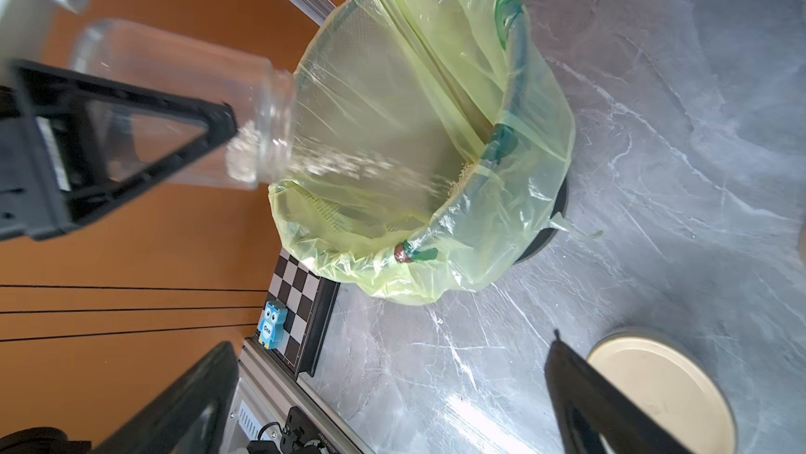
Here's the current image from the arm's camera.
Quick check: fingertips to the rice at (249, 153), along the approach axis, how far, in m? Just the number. 0.119
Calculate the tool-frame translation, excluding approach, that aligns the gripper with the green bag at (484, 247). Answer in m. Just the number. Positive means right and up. 0.053, -0.024
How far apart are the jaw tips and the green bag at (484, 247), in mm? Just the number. 101
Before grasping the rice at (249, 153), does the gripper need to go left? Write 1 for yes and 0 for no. 1
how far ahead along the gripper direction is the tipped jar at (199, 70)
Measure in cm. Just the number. 12.6
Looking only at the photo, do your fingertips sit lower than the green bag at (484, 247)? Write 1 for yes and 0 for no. 1
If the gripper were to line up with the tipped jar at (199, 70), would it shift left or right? left
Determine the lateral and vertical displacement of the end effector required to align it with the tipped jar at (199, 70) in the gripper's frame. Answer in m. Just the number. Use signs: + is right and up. -0.113, 0.061
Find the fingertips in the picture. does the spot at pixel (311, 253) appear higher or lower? higher
